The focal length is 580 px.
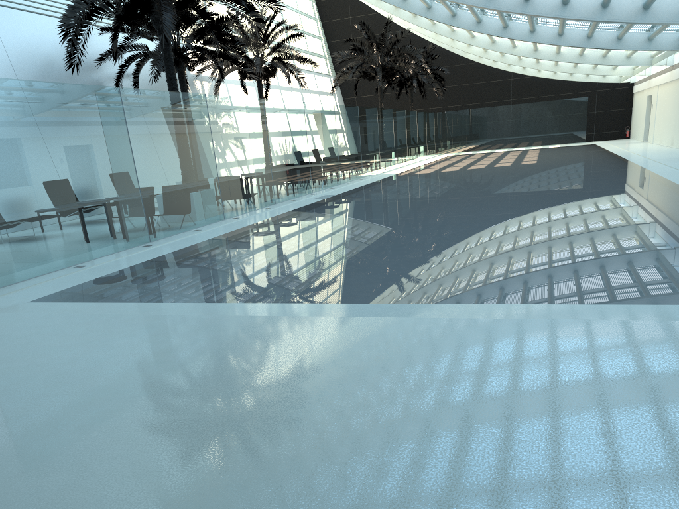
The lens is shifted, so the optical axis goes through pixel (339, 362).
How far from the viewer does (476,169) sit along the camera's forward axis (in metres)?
22.7

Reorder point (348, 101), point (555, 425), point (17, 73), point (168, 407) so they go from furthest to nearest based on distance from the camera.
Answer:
point (348, 101)
point (17, 73)
point (168, 407)
point (555, 425)

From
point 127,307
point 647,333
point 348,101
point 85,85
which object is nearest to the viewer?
point 647,333

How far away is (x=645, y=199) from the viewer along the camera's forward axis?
1081 centimetres

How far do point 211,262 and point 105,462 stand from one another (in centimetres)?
588

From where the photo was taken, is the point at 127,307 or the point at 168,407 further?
the point at 127,307

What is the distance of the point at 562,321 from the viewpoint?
451cm

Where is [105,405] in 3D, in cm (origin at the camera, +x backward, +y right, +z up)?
(-374, -152, -28)

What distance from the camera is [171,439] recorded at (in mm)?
3222

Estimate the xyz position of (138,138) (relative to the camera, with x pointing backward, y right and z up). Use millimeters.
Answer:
(-10408, -3611, 4020)

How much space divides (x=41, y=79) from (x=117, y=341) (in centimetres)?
1544

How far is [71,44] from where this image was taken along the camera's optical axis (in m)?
12.4

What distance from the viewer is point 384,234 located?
9.54m

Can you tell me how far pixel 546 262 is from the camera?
6675 mm

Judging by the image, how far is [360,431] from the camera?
3.12 meters

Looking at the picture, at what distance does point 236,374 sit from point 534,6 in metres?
15.5

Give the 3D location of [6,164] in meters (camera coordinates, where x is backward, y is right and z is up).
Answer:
(-7.88, -4.53, 2.70)

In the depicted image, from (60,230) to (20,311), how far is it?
270 centimetres

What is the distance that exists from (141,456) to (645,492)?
2.41m

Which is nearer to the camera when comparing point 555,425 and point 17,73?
point 555,425

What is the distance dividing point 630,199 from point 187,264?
325 inches

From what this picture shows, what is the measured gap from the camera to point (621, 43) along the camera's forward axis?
19.6 meters

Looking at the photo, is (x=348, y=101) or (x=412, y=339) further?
(x=348, y=101)
